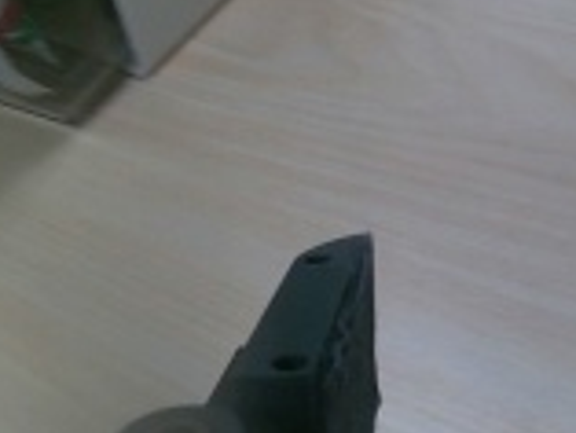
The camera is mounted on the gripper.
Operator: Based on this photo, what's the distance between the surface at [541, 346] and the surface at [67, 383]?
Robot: About 106 mm.
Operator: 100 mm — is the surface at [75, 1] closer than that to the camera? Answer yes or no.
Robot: No.
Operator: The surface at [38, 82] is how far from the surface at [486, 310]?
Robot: About 140 mm.
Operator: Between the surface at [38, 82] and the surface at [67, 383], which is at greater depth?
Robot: The surface at [38, 82].
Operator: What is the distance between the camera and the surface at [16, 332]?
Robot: About 205 mm.
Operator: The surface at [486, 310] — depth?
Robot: About 164 mm.
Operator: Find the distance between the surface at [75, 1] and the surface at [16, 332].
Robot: About 90 mm.
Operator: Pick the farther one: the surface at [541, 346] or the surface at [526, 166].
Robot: The surface at [526, 166].
